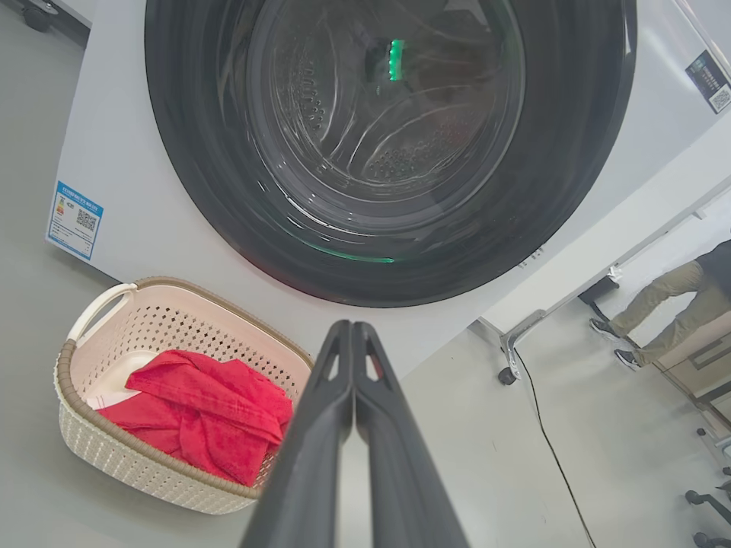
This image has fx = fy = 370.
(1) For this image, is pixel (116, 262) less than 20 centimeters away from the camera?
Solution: No
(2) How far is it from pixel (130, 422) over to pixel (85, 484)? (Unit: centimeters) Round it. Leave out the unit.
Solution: 10
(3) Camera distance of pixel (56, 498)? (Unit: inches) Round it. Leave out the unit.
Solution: 14
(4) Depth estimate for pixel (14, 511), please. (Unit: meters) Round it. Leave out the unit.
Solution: 0.32
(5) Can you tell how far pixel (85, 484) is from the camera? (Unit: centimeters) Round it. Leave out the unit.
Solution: 38
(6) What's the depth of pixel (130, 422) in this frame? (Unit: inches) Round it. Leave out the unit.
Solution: 14
